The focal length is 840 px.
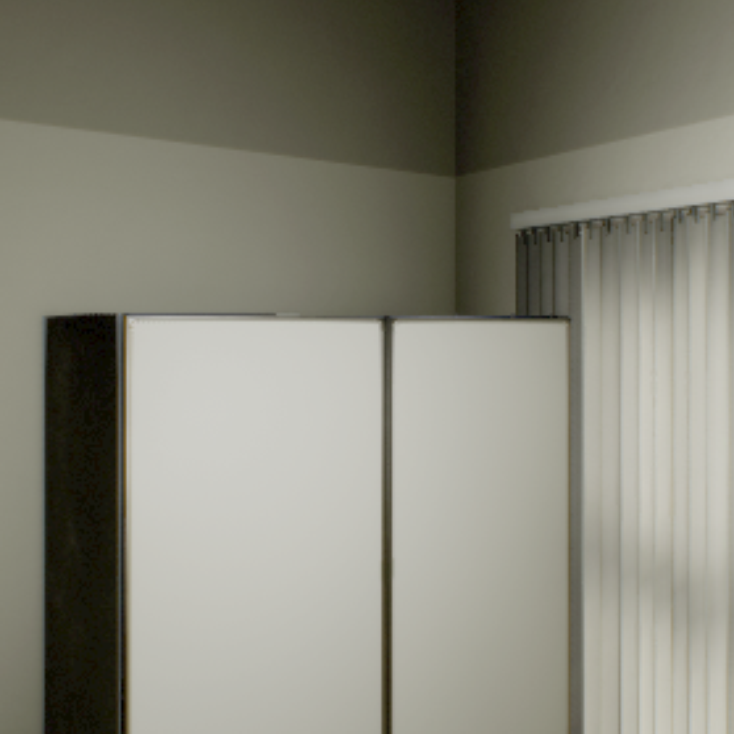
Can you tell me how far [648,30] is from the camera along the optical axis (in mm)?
2174

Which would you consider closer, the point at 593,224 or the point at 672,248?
the point at 672,248

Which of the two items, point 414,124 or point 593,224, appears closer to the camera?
point 593,224

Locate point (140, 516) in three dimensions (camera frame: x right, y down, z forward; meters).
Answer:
(-0.43, 0.28, 1.59)

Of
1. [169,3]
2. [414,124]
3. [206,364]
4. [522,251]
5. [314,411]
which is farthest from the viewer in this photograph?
[414,124]

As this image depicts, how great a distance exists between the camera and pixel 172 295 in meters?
2.27

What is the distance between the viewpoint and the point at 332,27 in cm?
252

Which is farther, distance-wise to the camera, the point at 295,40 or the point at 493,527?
the point at 295,40

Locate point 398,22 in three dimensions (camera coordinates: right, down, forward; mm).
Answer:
(101, -1117, 2663)

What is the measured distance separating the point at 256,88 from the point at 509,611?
5.21 ft

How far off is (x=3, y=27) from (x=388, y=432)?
1348 millimetres

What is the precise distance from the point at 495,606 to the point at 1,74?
1777mm

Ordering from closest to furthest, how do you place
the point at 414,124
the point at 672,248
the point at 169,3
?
the point at 672,248
the point at 169,3
the point at 414,124

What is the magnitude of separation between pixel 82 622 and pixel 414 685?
0.76 metres

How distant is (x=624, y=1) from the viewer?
2230 millimetres

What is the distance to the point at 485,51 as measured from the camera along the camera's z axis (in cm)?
268

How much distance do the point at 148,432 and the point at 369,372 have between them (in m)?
0.52

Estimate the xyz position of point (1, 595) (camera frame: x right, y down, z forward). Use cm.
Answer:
(-89, 55, 206)

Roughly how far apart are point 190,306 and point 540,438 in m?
1.00

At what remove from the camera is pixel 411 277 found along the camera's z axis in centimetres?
273

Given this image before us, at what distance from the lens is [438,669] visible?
2.02 m

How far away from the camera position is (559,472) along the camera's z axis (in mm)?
2235

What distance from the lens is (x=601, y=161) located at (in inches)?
91.2
